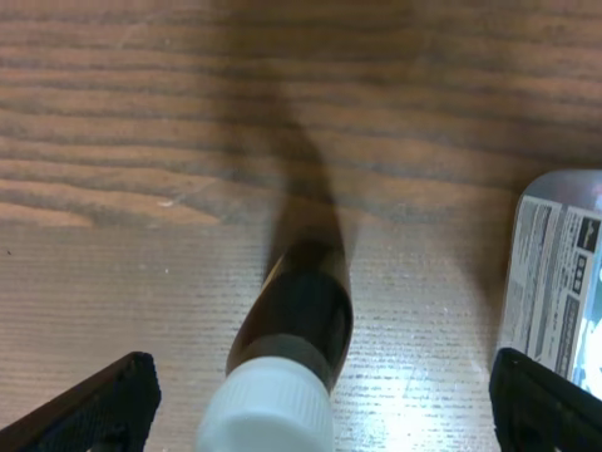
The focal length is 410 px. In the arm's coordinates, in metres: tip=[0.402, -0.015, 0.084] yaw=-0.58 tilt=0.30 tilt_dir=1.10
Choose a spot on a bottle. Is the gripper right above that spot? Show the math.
Bottle: pixel (305, 308)
Spot straight below the gripper: (309, 370)
Error right in the picture ≈ -0.002 m
Error up in the picture ≈ 0.006 m
Picture right, in the arm's axes = (cos(yaw), sin(yaw)) = (cos(-0.58), sin(-0.58)) = (0.836, -0.548)
Picture up, in the arm's axes = (-sin(yaw), cos(yaw)) = (0.548, 0.836)
Move = error right * picture right + error up * picture up = -0.002 * (0.836, -0.548) + 0.006 * (0.548, 0.836) = (0.002, 0.006) m
Goal = tip + move = (0.402, -0.015) + (0.002, 0.006) = (0.404, -0.009) m
Distance to move = sqrt(0.002^2 + 0.006^2) = 0.006 m
Lined up (within 0.02 m)? 0.006 < 0.02, so yes
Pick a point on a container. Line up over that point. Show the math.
Container: pixel (562, 215)
Spot straight below the gripper: (309, 370)
Error right in the picture ≈ 0.085 m
Error up in the picture ≈ 0.031 m
Picture right, in the arm's axes = (cos(yaw), sin(yaw)) = (cos(-0.58), sin(-0.58)) = (0.836, -0.548)
Picture up, in the arm's axes = (-sin(yaw), cos(yaw)) = (0.548, 0.836)
Move = error right * picture right + error up * picture up = 0.085 * (0.836, -0.548) + 0.031 * (0.548, 0.836) = (0.088, -0.021) m
Goal = tip + move = (0.402, -0.015) + (0.088, -0.021) = (0.490, -0.036) m
Distance to move = sqrt(0.088^2 + (-0.021)^2) = 0.090 m
Lined up before moving (within 0.02 m)? 0.090 >= 0.02, so no
